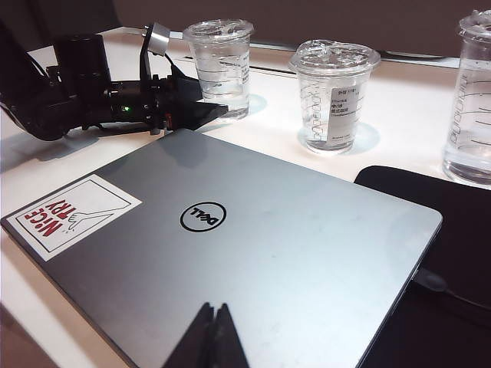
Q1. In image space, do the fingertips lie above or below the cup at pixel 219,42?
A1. below

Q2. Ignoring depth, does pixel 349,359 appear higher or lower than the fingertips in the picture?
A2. lower

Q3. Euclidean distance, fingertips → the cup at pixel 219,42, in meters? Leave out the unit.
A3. 0.403

